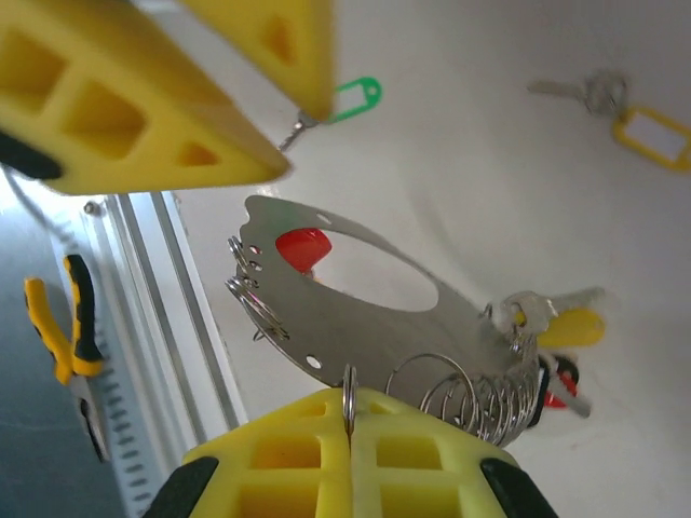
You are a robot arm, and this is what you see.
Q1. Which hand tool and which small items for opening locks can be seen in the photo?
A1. pliers, keys

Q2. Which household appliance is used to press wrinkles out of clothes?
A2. an iron

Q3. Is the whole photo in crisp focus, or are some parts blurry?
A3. Some parts are blurry, such as the key and tag at the upper right.

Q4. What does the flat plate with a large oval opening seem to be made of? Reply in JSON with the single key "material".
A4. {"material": "metal"}

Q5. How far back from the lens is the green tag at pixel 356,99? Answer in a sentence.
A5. By my estimate, the green tag at pixel 356,99 is 28.4 centimeters from the camera.

